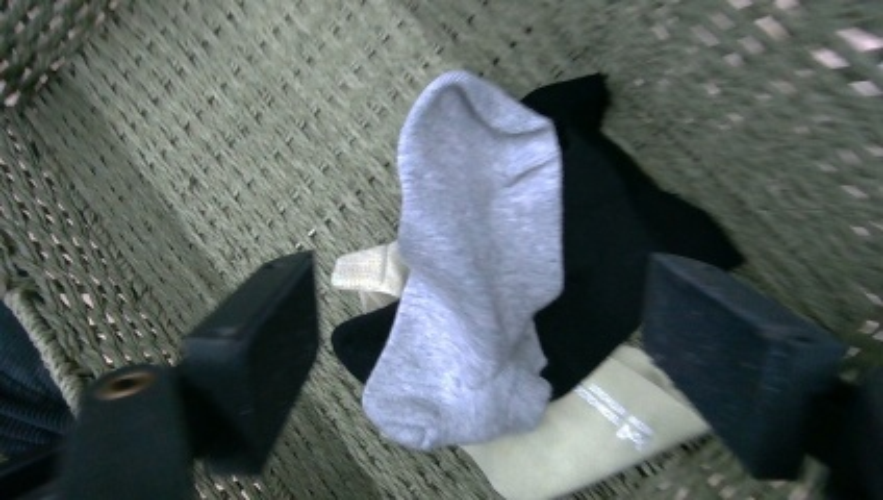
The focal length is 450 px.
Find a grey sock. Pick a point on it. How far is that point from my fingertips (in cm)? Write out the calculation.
Where the fingertips would meet: pixel (476, 284), depth ≈ 11.2 cm
Grey sock: pixel (455, 388), depth ≈ 15.6 cm
Forward = object depth − fingertip depth = 15.6 − 11.2 = 4.4 cm
Right of the fingertips ≈ -0.4 cm
Down from the fingertips ≈ 3.9 cm
Straight-line distance = √(forward² + right² + down²) = √(4.4² + (-0.4)² + 3.9²) = 5.9 cm
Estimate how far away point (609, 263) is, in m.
0.18
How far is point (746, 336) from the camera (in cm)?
6.8
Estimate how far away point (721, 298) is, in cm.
7.3
